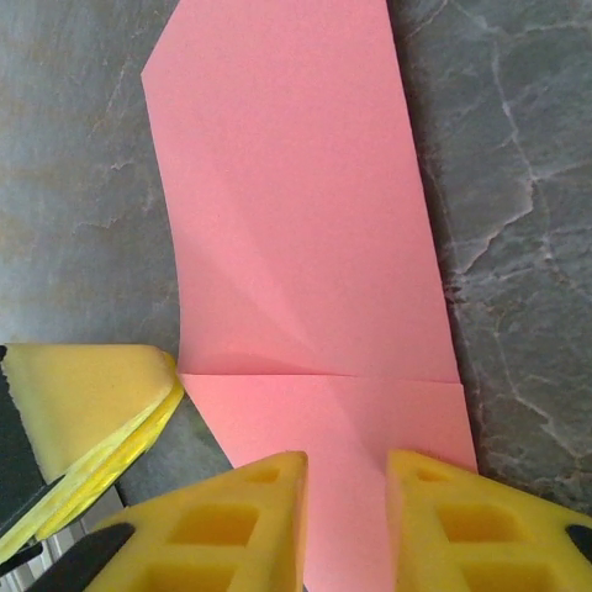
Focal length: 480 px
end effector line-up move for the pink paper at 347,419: Left by 0.1 cm, up by 0.3 cm
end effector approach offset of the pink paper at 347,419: 1.2 cm
